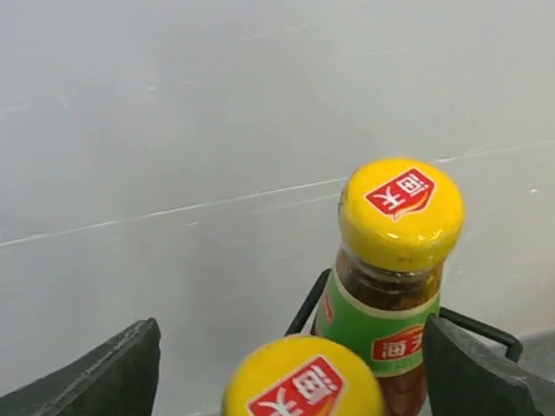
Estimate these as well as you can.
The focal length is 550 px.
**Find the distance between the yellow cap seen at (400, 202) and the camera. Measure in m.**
Approx. 0.137m.

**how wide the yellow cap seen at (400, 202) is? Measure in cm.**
Approx. 3.2cm.

